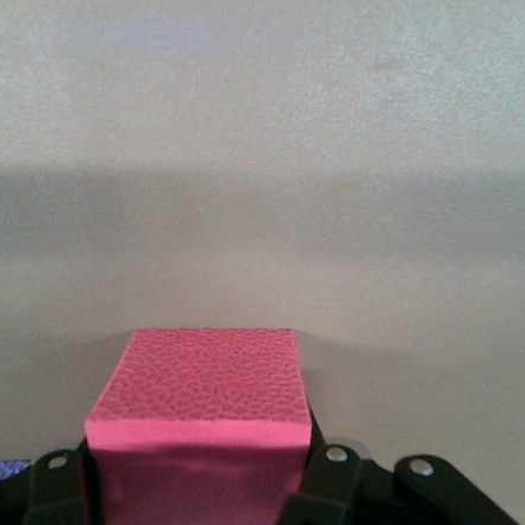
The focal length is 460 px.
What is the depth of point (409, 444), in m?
0.18
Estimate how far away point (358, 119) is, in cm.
15.3
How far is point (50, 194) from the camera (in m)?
0.16
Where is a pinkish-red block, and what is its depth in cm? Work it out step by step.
Pixel: (199, 419)
Edge pixels: (86, 426), (310, 426)
Apparent size = 310 - 86 = 224 px
Real size ≈ 5.4 cm
Depth = focal length · real size / apparent size = 460 · 5.4 / 224 = 11.1 cm
